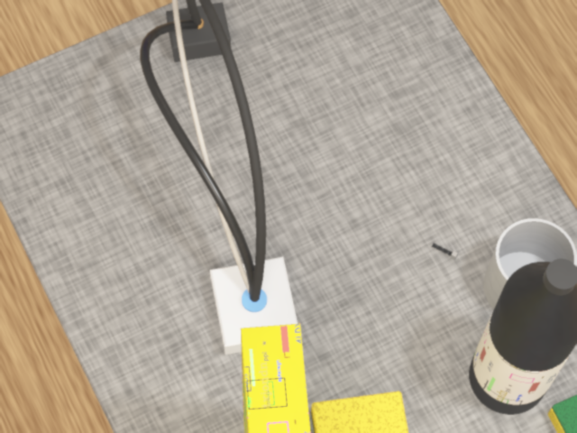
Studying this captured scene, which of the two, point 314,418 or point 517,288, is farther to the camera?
point 314,418

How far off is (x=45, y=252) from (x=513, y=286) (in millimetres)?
564

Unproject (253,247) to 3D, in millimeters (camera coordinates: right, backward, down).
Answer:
(-40, -1648, 36)

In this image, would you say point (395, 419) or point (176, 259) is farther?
point (176, 259)

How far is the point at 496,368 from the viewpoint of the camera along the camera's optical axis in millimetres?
1471

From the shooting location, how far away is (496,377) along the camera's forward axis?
1.488 m

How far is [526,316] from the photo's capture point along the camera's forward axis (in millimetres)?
1350

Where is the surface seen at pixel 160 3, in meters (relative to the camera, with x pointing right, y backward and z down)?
(-0.246, -2.741, -0.408)

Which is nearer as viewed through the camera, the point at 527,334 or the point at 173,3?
the point at 527,334

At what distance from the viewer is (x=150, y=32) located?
5.311ft

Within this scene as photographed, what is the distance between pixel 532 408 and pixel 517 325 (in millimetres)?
246

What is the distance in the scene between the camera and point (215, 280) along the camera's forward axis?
159.7 centimetres

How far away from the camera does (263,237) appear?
151.6 cm

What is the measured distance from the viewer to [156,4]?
2740mm

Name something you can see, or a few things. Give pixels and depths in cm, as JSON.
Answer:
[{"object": "bottle", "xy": [526, 337], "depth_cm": 136.1}]

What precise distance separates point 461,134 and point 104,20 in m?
1.187

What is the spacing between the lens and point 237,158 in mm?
1694

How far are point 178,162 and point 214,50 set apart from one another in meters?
0.150
